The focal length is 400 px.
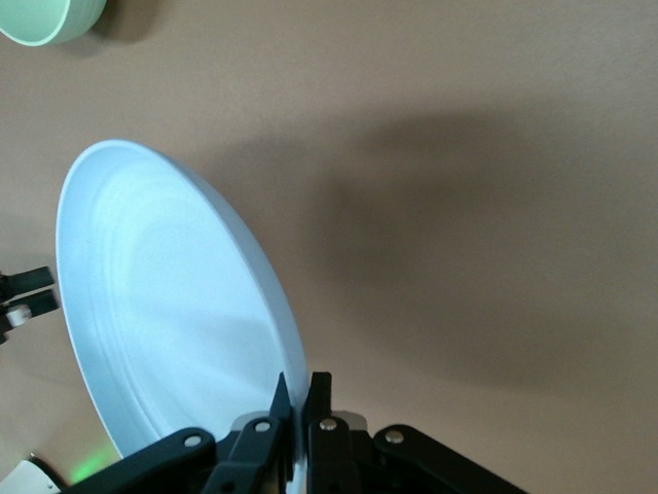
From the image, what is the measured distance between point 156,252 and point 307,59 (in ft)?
0.581

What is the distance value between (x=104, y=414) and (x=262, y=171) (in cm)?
21.0

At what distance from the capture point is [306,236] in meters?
0.341

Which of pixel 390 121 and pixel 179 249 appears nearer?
pixel 179 249

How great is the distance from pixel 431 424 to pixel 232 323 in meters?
0.243

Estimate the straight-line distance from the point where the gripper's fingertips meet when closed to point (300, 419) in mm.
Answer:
31

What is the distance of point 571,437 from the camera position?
0.989 ft

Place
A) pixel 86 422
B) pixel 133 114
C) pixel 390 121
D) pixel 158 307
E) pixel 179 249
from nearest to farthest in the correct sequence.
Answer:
1. pixel 179 249
2. pixel 158 307
3. pixel 390 121
4. pixel 133 114
5. pixel 86 422

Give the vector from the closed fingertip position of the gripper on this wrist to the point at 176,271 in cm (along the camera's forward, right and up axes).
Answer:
(4.2, -7.0, 4.8)

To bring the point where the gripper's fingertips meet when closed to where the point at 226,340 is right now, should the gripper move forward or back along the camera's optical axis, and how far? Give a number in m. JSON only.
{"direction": "forward", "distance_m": 0.037}

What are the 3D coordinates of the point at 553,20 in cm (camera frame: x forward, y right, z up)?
(22.1, 12.4, 12.8)

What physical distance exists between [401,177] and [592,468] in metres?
0.267

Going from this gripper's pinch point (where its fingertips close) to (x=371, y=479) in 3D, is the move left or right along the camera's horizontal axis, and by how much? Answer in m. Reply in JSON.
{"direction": "right", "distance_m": 0.022}

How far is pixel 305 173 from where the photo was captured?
1.054ft

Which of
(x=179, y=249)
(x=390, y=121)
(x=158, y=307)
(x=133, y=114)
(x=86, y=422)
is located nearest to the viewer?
(x=179, y=249)

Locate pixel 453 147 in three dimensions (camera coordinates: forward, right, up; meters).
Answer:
(0.266, 0.082, 0.068)

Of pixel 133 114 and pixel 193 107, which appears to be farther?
pixel 133 114

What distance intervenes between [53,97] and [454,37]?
1.318ft

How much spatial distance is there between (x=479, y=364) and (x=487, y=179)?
0.485ft

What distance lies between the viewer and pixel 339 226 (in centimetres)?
32.3

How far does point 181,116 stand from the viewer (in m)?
0.353

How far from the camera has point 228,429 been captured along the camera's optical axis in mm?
211

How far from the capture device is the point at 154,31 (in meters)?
0.334

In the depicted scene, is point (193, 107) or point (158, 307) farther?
point (193, 107)

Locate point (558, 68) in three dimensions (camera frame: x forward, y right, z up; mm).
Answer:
(227, 131, 104)

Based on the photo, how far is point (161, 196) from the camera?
0.616ft

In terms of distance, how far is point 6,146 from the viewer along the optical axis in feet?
1.557
